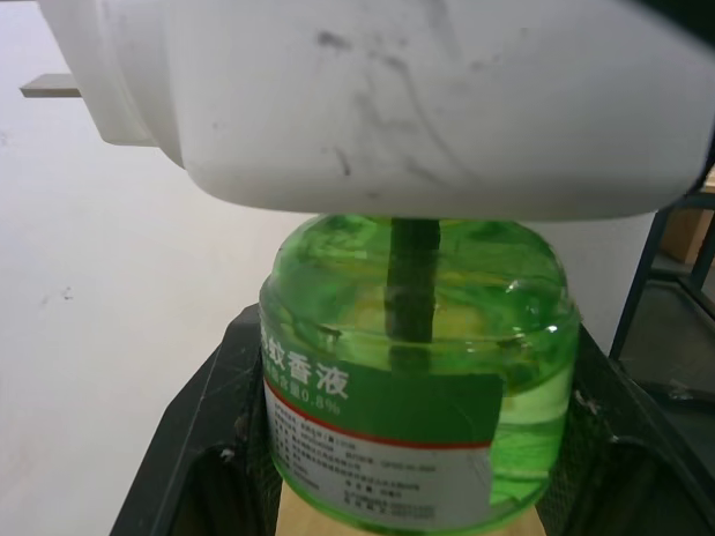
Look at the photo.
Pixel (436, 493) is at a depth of 0.06 meters.
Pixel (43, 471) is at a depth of 0.18 meters.
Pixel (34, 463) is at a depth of 0.17 meters.
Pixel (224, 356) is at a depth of 0.07 meters.
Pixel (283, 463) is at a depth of 0.06 meters.
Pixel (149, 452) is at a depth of 0.06 meters.
